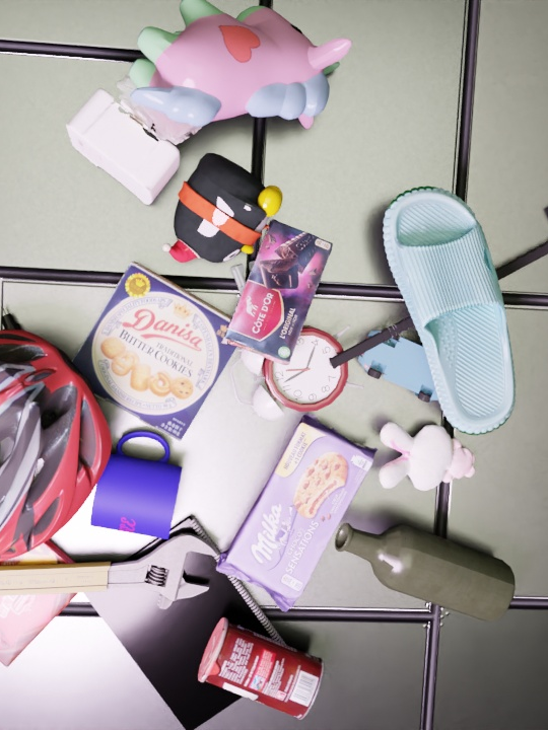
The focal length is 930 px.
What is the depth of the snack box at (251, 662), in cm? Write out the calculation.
Opposite edges: (205, 646), (318, 690)
Real size ≈ 13.2 cm
Size in the image = sqrt((318 - 205)^2 + (690 - 646)^2) = 121 px
Distance = focal length * real size / size in the image = 930 * 13.2 / 121 = 101.5 cm
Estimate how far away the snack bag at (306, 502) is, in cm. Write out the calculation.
Opposite edges: (342, 436), (256, 584)
Real size ≈ 19.0 cm
Size in the image = sqrt((342 - 256)^2 + (584 - 436)^2) = 171 px
Distance = focal length * real size / size in the image = 930 * 19.0 / 171 = 103.3 cm
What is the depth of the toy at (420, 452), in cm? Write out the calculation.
Opposite edges: (379, 469), (474, 469)
Real size ≈ 10.7 cm
Size in the image = 474 - 379 = 95 px
Distance = focal length * real size / size in the image = 930 * 10.7 / 95 = 104.7 cm
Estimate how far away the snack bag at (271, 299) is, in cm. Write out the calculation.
Opposite edges: (299, 229), (255, 352)
Real size ≈ 14.0 cm
Size in the image = sqrt((299 - 255)^2 + (352 - 229)^2) = 131 px
Distance = focal length * real size / size in the image = 930 * 14.0 / 131 = 99.4 cm
